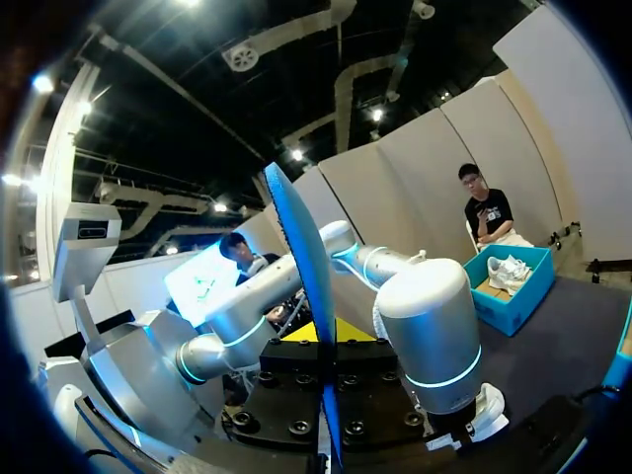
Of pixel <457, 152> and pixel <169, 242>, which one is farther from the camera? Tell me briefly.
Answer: Pixel <169, 242>.
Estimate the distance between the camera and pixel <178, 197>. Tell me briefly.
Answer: Somewhere near 439 centimetres.
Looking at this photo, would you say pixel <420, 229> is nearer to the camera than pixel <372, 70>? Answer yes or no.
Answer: yes
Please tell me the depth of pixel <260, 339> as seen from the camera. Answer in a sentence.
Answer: Its depth is about 39 centimetres.
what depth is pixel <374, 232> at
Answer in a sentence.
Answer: It's about 177 centimetres away.
